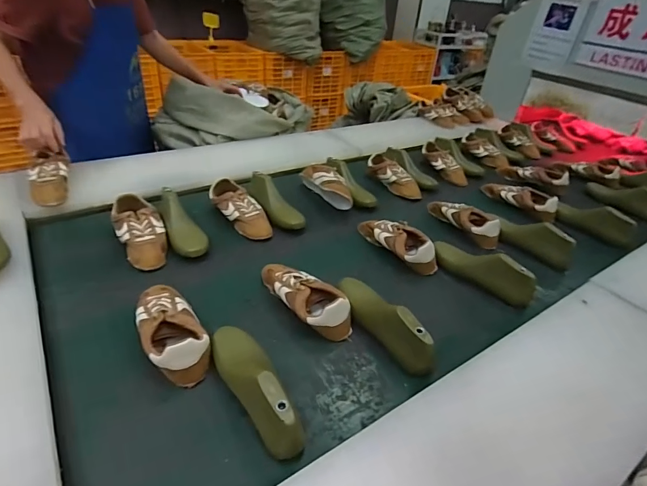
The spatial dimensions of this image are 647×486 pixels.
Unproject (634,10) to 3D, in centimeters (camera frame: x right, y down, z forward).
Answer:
(117.9, -88.0, 143.8)

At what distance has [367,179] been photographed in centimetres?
133.6

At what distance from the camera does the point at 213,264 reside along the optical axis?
887 mm

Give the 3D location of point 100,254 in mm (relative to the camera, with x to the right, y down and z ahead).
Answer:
(-503, 25, 898)

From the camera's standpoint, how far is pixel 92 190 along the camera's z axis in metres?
1.024

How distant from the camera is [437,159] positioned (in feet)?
4.662

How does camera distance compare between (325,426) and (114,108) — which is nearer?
(325,426)

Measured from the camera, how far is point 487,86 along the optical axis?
2.089 meters

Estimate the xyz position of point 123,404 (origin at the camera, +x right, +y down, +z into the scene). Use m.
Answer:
(-0.302, 0.245, 0.601)

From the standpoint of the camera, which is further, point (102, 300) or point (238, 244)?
point (238, 244)

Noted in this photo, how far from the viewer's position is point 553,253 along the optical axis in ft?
3.232

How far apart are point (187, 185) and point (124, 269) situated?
350mm

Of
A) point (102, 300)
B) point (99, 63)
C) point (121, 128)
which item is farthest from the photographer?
point (121, 128)

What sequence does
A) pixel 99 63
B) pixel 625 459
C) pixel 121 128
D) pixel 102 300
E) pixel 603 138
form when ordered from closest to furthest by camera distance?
pixel 625 459 < pixel 102 300 < pixel 99 63 < pixel 121 128 < pixel 603 138

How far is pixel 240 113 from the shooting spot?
143.6 centimetres

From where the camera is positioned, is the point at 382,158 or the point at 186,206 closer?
the point at 186,206

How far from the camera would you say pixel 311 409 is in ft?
2.030

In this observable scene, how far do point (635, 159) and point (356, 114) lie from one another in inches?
50.01

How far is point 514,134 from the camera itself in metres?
1.764

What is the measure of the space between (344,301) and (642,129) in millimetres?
1637

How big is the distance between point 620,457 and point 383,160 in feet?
3.204

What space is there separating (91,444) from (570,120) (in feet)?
7.875

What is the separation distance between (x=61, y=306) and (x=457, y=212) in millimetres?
944
